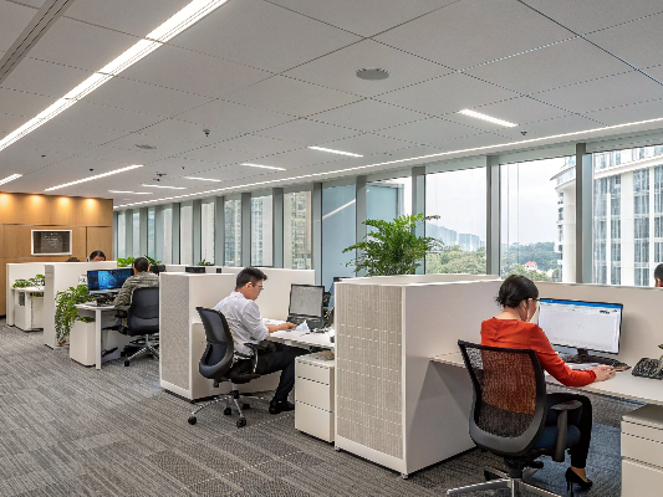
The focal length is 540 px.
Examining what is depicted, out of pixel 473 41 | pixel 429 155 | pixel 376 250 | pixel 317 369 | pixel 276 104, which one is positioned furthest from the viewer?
pixel 429 155

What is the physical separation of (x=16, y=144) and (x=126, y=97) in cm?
284

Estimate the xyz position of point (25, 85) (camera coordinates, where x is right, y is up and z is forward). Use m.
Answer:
(-2.26, 1.21, 4.14)

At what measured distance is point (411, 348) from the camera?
316 cm

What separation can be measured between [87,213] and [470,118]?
9819mm

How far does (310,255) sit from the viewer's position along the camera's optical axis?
33.4ft

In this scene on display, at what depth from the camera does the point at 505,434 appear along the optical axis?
2544 millimetres

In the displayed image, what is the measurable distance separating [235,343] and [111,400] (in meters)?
1.55

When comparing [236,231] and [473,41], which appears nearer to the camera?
[473,41]

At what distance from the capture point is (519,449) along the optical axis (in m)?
2.46

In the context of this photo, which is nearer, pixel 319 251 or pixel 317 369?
pixel 317 369

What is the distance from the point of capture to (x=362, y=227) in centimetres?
905

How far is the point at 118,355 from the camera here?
688 cm

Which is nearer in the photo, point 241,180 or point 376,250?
point 376,250

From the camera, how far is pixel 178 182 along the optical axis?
9884 millimetres

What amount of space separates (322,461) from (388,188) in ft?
19.9

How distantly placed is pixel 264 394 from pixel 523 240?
4.06 m

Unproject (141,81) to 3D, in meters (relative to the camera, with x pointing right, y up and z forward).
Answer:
(-1.37, 1.21, 4.01)

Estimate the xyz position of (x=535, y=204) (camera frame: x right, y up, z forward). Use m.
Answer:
(2.68, 0.58, 6.94)

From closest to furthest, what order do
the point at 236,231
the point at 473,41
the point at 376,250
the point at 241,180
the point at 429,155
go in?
the point at 473,41 < the point at 376,250 < the point at 429,155 < the point at 241,180 < the point at 236,231

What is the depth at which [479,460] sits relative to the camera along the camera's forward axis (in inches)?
134

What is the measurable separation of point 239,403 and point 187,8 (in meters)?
3.06

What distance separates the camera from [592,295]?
10.8 feet
